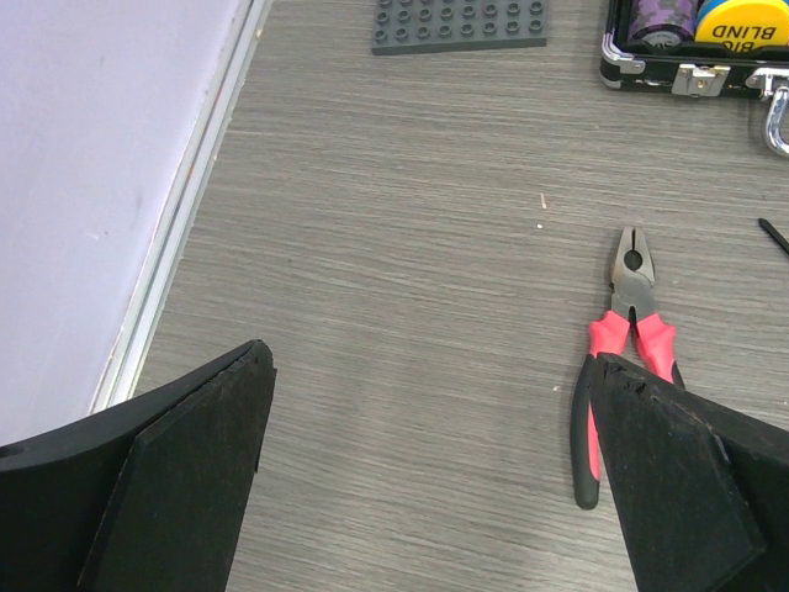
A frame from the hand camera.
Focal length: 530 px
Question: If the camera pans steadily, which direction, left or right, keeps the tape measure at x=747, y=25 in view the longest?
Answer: right

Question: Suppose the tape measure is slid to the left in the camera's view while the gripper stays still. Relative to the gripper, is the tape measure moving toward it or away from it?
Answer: toward it

